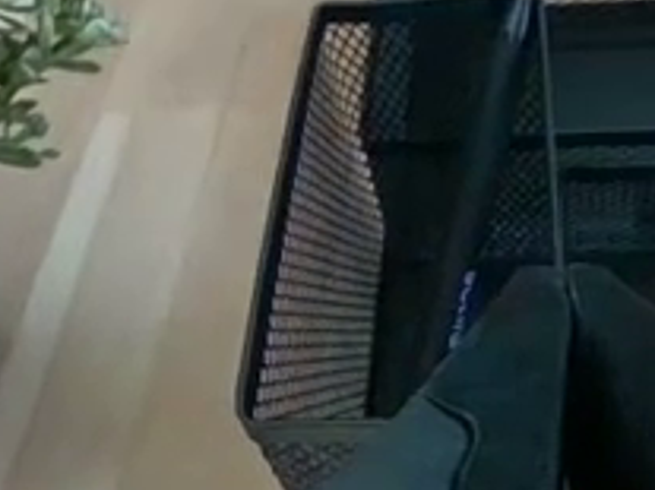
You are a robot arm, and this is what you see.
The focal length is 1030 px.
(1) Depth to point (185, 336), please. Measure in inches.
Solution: Point (185, 336) sits about 12.2 in away.
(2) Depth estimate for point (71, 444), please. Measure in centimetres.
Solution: Looks like 29.5 cm.
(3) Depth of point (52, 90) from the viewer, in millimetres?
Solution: It's about 393 mm away.
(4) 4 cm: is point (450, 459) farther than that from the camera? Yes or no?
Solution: Yes.
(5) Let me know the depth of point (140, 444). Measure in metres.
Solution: 0.290 m from the camera.
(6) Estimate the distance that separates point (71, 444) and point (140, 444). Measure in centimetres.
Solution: Looks like 2.0 cm.
